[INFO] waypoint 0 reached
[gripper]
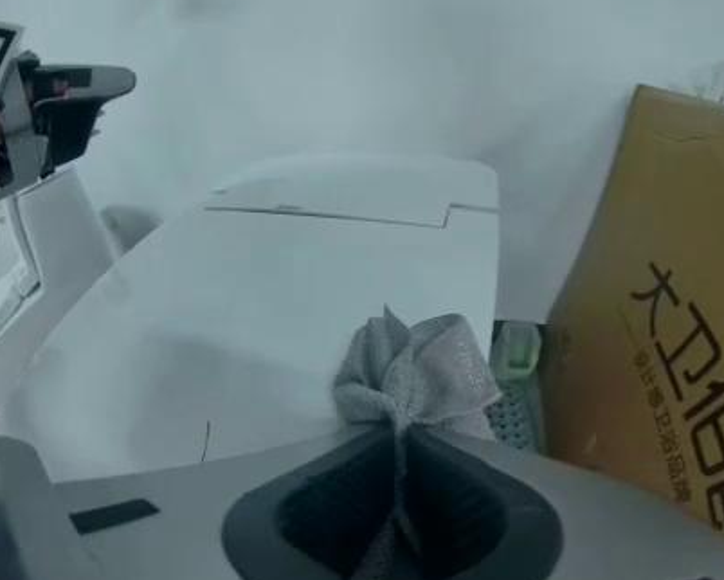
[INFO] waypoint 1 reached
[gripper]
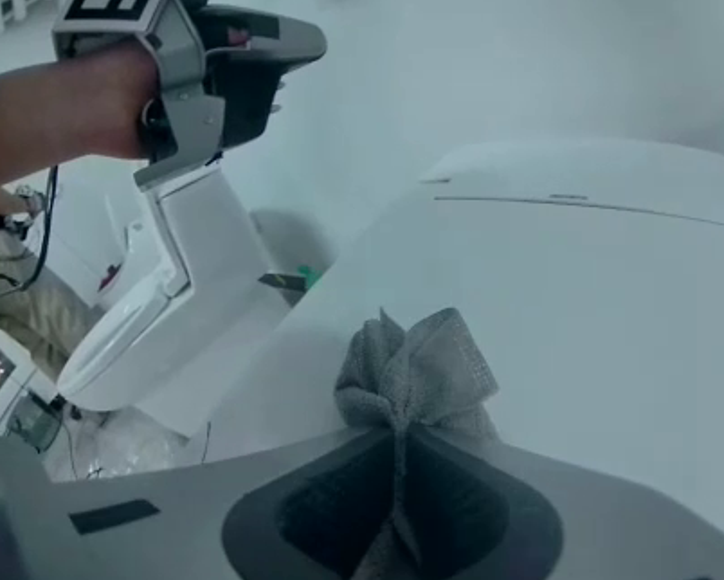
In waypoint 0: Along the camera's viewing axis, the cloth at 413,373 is 11.7 cm out.
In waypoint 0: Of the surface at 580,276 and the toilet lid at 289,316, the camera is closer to the toilet lid at 289,316.
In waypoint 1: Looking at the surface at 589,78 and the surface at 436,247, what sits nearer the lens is the surface at 436,247.
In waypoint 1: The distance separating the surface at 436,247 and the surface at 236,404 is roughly 19.6 cm.
